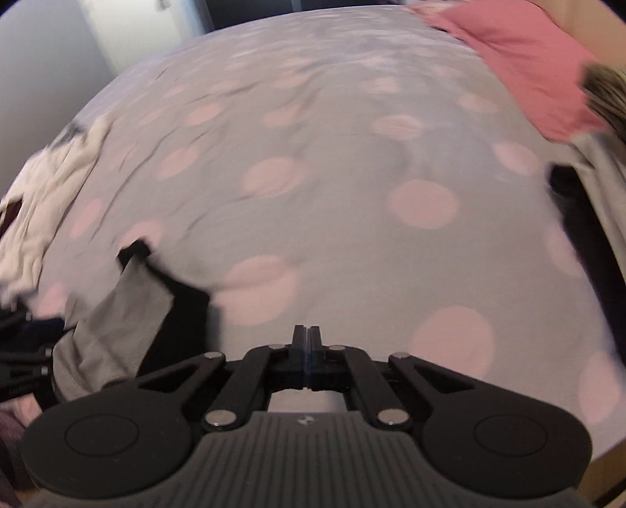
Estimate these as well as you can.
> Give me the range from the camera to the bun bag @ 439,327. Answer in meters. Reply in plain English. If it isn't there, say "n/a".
n/a
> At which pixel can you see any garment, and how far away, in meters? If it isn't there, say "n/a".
129,312, 0.246 metres
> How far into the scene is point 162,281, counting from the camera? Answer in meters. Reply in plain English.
Depth: 0.249 metres.
